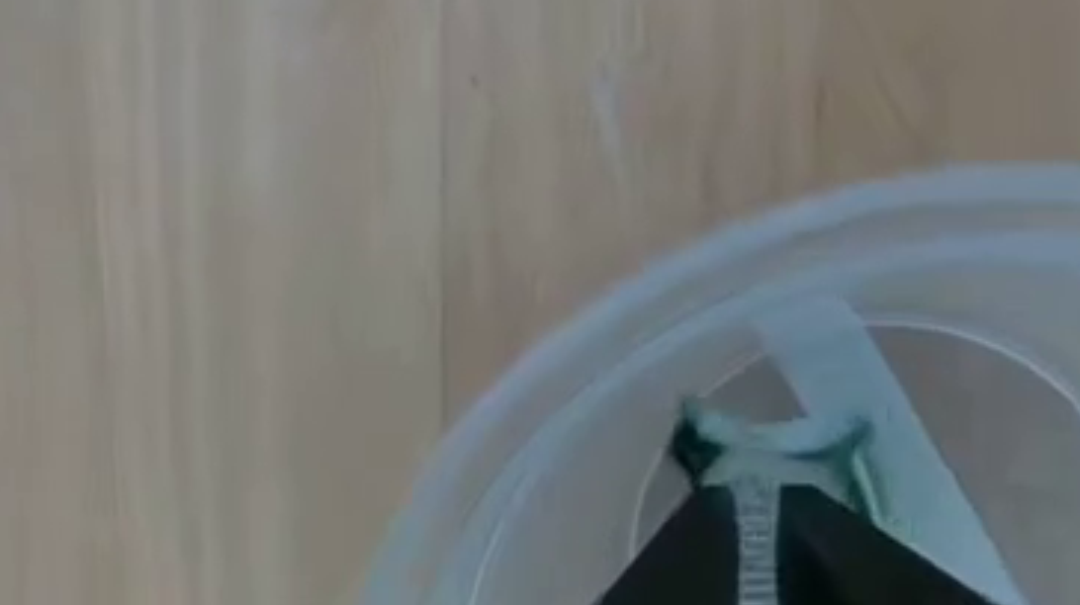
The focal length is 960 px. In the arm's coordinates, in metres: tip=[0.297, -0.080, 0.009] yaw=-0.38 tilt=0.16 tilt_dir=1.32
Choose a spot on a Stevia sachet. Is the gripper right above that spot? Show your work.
Stevia sachet: pixel (838, 410)
Spot straight below the gripper: (740, 483)
Error right in the picture ≈ 0.012 m
Error up in the picture ≈ 0.009 m
Picture right, in the arm's axes = (cos(yaw), sin(yaw)) = (cos(-0.38), sin(-0.38)) = (0.929, -0.371)
Picture up, in the arm's axes = (-sin(yaw), cos(yaw)) = (0.371, 0.929)
Move = error right * picture right + error up * picture up = 0.012 * (0.929, -0.371) + 0.009 * (0.371, 0.929) = (0.014, 0.004) m
New position = tip + move = (0.297, -0.080) + (0.014, 0.004) = (0.311, -0.076) m
Distance to move = sqrt(0.014^2 + 0.004^2) = 0.015 m
Lined up (within 0.02 m)? 0.015 < 0.02, so yes
